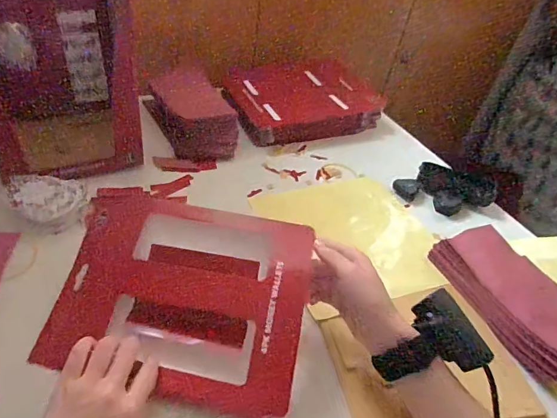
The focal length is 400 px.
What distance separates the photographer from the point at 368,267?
40.5 centimetres

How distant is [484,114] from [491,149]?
115 millimetres

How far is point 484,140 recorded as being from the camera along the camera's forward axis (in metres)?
1.437

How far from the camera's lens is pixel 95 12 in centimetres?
62.4

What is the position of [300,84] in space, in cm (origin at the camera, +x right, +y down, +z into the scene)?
(3.9, -24.0, 79.8)

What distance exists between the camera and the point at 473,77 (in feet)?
4.639

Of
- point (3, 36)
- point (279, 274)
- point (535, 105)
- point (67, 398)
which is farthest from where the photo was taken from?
point (535, 105)

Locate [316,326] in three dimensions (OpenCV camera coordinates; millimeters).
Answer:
(40, 132, 462)

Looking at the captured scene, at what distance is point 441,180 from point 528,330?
27.6 cm

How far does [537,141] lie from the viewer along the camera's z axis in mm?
1347

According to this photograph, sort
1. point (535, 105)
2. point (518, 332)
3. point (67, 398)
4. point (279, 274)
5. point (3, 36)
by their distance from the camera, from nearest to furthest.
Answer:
point (67, 398), point (279, 274), point (518, 332), point (3, 36), point (535, 105)

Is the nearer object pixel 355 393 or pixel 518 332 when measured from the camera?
pixel 355 393

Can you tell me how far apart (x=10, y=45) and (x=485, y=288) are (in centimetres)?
73.7

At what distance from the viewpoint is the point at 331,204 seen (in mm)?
641

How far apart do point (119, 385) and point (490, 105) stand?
4.701ft

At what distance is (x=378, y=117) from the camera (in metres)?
0.826

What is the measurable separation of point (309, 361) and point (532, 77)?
49.50 inches

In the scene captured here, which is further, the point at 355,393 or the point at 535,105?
the point at 535,105

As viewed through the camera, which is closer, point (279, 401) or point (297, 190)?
point (279, 401)

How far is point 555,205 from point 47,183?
1.448 m

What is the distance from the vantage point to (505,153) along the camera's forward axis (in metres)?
1.410

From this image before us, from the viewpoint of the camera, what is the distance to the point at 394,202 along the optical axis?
0.654 metres

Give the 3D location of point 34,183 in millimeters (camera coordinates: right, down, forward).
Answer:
(-330, -34, 509)
